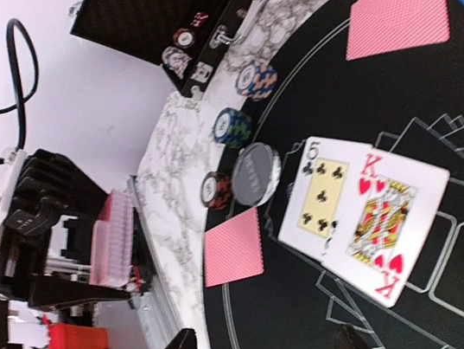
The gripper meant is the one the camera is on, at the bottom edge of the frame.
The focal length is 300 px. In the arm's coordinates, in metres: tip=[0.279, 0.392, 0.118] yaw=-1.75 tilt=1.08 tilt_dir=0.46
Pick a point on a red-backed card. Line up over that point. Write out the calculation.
Red-backed card: pixel (394, 17)
Going straight down, the gripper lands at: (392, 313)
Gap right in the picture ≈ 0.046 m
Gap up in the picture ≈ 0.207 m
Picture right, in the arm's axes = (cos(yaw), sin(yaw)) = (cos(-1.75), sin(-1.75)) = (-0.178, -0.984)
Picture up, in the arm's axes = (-sin(yaw), cos(yaw)) = (0.984, -0.178)
Move = gap right · picture right + gap up · picture up = 0.046 · (-0.178, -0.984) + 0.207 · (0.984, -0.178) = (0.195, -0.082) m
Target = tip + move = (0.279, 0.392) + (0.195, -0.082) = (0.474, 0.310) m
Distance to move = √(0.195² + (-0.082)²) = 0.212 m
Lined up to begin with (within 0.02 m)? 0.212 ≥ 0.02, so no
